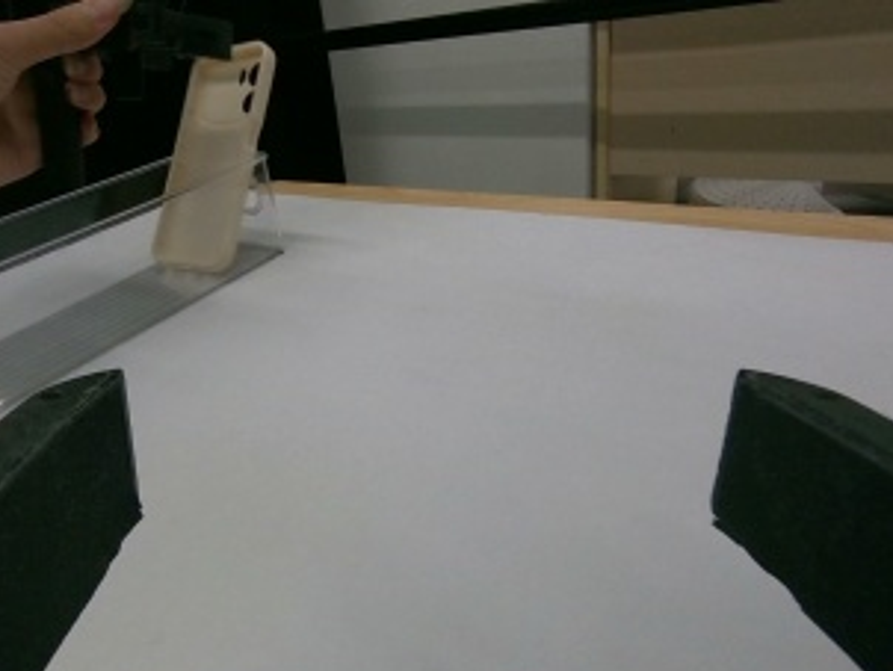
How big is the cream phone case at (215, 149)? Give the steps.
Physical size ≈ 14.9 cm
Edges: (190, 267), (238, 45)
Apparent size = √((238 − 190)² + (267 − 45)²) = 227 px
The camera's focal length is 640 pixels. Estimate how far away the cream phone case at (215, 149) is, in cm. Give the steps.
Distance from the camera = focal length × physical size / apparent size = 640 × 14.9 / 227 = 42.0 cm
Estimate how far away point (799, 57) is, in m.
1.163
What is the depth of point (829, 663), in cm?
16.0
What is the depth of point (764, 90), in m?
1.224
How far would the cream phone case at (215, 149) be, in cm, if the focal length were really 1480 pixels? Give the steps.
Distance from the camera = focal length × physical size / apparent size = 1480 × 14.9 / 227 = 97.1 cm
